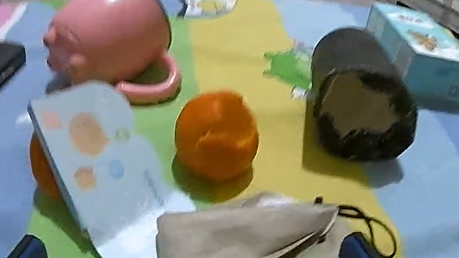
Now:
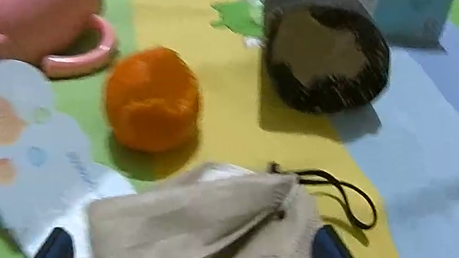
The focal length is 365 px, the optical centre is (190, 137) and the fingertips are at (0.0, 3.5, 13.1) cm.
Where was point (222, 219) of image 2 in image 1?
[275, 237]
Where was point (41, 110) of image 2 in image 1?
[122, 130]
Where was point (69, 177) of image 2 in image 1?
[141, 191]
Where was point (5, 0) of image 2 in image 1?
[86, 26]
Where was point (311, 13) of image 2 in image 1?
[357, 76]
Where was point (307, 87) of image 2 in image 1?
[345, 138]
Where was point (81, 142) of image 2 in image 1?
[154, 163]
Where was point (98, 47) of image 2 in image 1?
[165, 80]
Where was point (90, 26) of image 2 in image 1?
[157, 60]
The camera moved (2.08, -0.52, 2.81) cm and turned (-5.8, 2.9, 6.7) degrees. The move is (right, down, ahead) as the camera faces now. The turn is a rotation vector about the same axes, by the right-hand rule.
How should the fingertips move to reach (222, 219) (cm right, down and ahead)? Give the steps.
In image 1: (275, 237)
Lens distortion: too large to triangulate
Depth by eye ≈ 11.7 cm
Right of the camera = (x - centre x) · depth / focal length = (222 - 190) · 11.7 / 365 = 1.0 cm
Down from the camera = (y - centre y) · depth / focal length = (219 - 137) · 11.7 / 365 = 2.6 cm
Offset = (right, down, depth) - fingertips = (1.0, 2.6, 11.7) - (0.0, 3.5, 13.1) = (1.0, -0.9, -1.4) cm
Between the fingers? maybe
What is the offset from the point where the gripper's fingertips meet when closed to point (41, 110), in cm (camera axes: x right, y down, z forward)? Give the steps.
In image 1: (122, 130)
Lens distortion: too large to triangulate
Depth by eye ≈ 14.8 cm
Right of the camera ≈ -6.5 cm
Down from the camera ≈ -1.2 cm
Offset = (right, down, depth) - fingertips = (-6.5, -1.2, 14.8) - (0.0, 3.5, 13.1) = (-6.5, -4.7, 1.7) cm
Between the fingers? no
